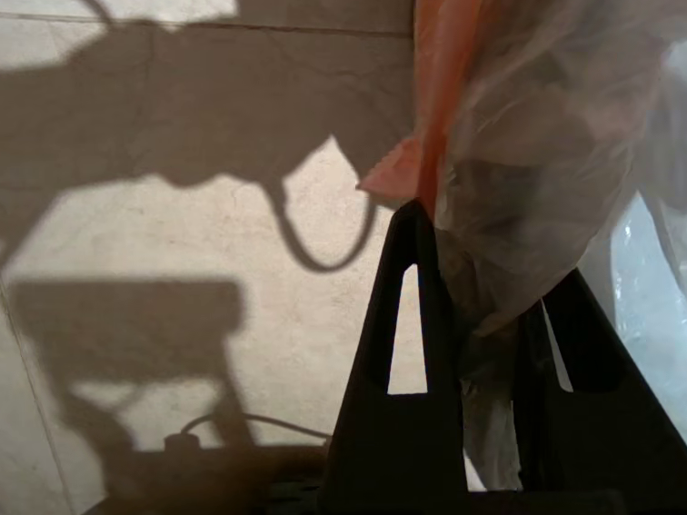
The spot at pixel [293, 149] or the spot at pixel [299, 497]: which one is nearer the camera?
the spot at pixel [293, 149]
is the spot at pixel [49, 230] closer than 12 in to the camera
no
What's the range from the camera to the spot at pixel [302, 507]? Report lengths in inches.
~17.6 in
Compute the norm of the vector from the spot at pixel [284, 268] to the spot at pixel [302, 507]. Report lengths in inches.
~7.0 in
Would you say the spot at pixel [284, 268] sits under 10 in away from the camera?
no
